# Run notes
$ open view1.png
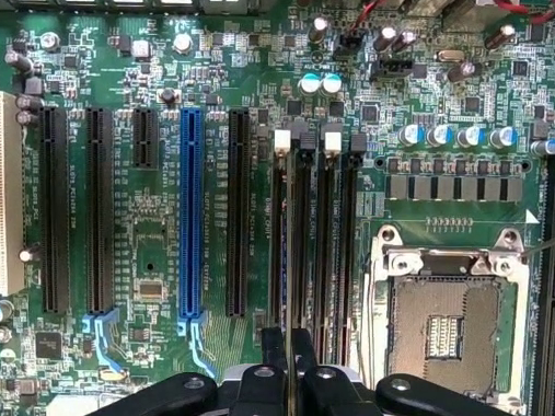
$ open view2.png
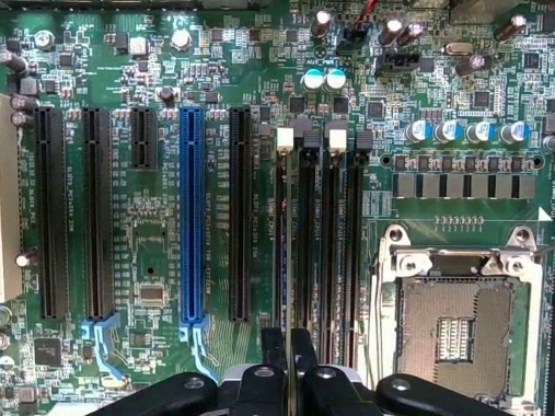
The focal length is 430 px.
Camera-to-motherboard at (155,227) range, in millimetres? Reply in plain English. Maybe 186 mm.
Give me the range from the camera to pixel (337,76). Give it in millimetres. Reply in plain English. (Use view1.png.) It's 184 mm away.
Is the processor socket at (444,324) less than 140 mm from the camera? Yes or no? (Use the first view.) no
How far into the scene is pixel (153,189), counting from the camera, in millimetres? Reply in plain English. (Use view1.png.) I'd say 191 mm.
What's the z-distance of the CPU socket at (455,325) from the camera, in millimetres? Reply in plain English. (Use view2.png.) I'd estimate 194 mm.
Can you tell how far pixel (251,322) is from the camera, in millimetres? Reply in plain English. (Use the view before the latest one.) It's 196 mm away.
